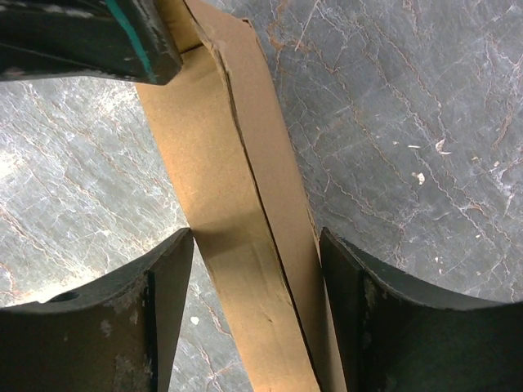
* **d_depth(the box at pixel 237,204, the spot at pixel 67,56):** 4.4 cm
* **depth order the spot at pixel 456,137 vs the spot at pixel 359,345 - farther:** the spot at pixel 456,137
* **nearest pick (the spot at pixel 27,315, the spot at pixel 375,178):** the spot at pixel 27,315
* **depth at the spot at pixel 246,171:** 12.3 cm
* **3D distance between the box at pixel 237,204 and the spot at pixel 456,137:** 17.2 cm
